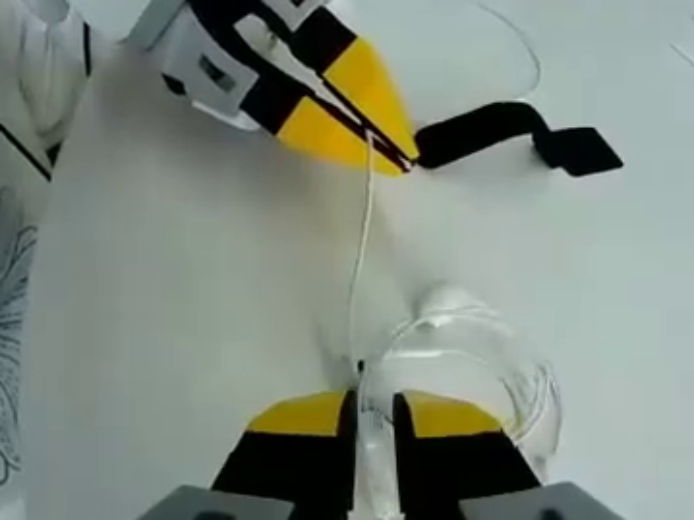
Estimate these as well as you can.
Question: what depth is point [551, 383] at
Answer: 5.3 inches

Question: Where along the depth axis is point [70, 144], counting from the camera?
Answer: 7.9 inches

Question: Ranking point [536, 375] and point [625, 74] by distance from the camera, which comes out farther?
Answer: point [625, 74]

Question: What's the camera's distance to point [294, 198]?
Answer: 7.0 inches

